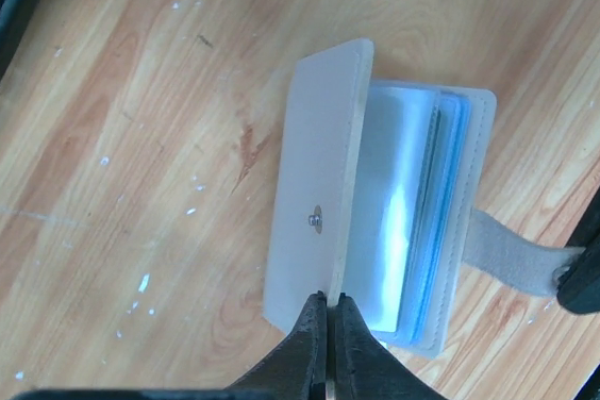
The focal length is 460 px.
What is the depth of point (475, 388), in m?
0.228
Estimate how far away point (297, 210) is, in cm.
16.0
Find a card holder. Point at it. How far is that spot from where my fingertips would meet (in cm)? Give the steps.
Where the fingertips would meet: at (332, 304), depth ≈ 14.9 cm
Card holder: at (383, 138), depth ≈ 15.7 cm
Ahead = object depth - fingertip depth = 15.7 - 14.9 = 0.8 cm
Right of the fingertips ≈ 1.7 cm
Down from the fingertips ≈ -5.5 cm
Total distance = √(ahead² + right² + down²) = √(0.8² + 1.7² + (-5.5)²) = 5.8 cm
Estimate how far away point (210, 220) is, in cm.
20.0
